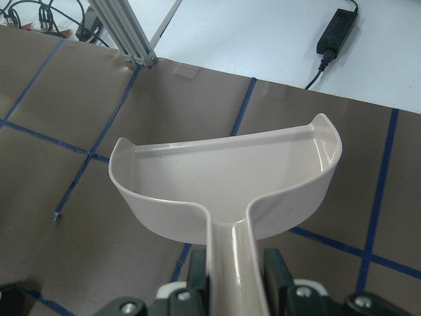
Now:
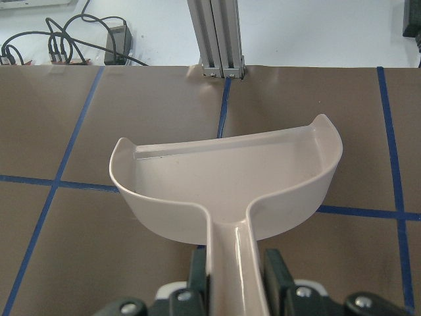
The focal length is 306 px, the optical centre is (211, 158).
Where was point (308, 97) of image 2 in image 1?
[192, 93]
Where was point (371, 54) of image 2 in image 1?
[282, 65]
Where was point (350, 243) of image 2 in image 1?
hidden
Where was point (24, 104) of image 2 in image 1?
[3, 59]
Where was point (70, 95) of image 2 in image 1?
[34, 58]
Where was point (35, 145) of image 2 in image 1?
out of view
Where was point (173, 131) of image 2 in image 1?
[89, 101]
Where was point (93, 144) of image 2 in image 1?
[35, 99]
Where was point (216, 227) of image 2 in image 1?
moved
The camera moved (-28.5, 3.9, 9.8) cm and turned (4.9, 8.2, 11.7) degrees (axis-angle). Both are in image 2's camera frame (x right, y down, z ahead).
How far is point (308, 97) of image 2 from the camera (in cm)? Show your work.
In image 1: (192, 93)
Lens distortion: small
Without the rotation = (192, 93) rotated by (-4.9, -8.2, -11.7) degrees = (138, 128)
Shift in x = 138 - 308 = -170 px
Pixels from centre = 138 - 211 = -73 px
Depth = (focal length · move right - pixels from centre · move ahead) / shift = (306 · (-28.5) - (-73) · 9.8) / (-170) = (-8721 - (-715.4)) / (-170) = -8005.6 / (-170) = 47.1 cm
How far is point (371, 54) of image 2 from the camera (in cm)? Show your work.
In image 1: (282, 65)
Lens distortion: small
Without the rotation = (282, 65) rotated by (-4.9, -8.2, -11.7) degrees = (219, 87)
Shift in x = 219 - 371 = -152 px
Pixels from centre = 219 - 211 = 8 px
Depth = (focal length · move right - pixels from centre · move ahead) / shift = (306 · (-28.5) - 8 · 9.8) / (-152) = (-8721 - 78.4) / (-152) = -8799.4 / (-152) = 57.9 cm
